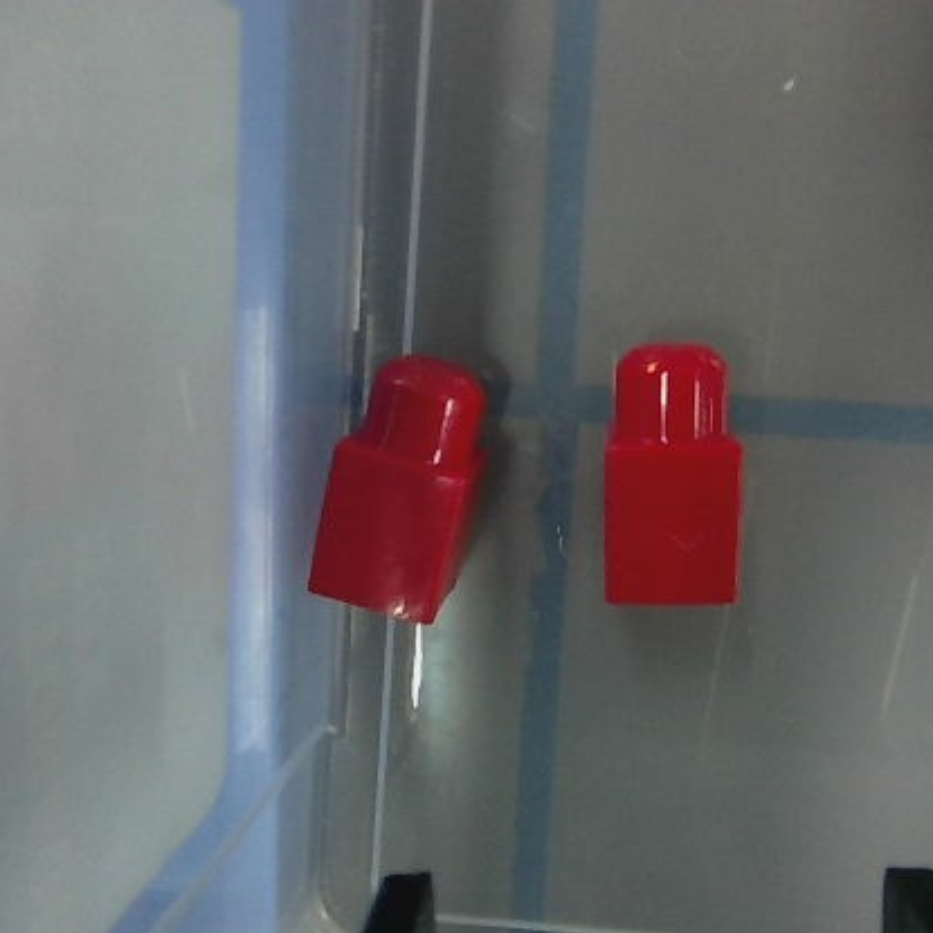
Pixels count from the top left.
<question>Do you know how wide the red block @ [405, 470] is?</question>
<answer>3.3 centimetres</answer>
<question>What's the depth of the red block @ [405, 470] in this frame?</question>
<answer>23.4 centimetres</answer>
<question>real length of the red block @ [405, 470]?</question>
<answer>6.0 centimetres</answer>
